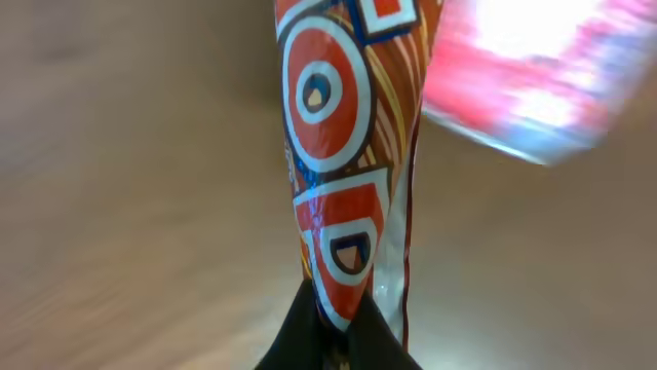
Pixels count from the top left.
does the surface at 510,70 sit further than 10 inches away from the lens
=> No.
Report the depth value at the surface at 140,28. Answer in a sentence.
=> The camera is separated from the surface at 140,28 by 9.4 inches.
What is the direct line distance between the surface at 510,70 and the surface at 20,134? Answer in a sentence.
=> Between the surface at 510,70 and the surface at 20,134, the distance is 13.1 inches.
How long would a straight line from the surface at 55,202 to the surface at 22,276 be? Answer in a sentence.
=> Measured in 3D, the distance from the surface at 55,202 to the surface at 22,276 is 2.4 inches.
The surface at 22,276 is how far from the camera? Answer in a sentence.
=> The camera is separated from the surface at 22,276 by 9.6 inches.
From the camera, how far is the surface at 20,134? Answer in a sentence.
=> Along the camera's viewing axis, the surface at 20,134 is 9.6 inches out.
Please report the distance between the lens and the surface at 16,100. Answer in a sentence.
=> In this image, the depth of the surface at 16,100 is roughly 9.6 inches.
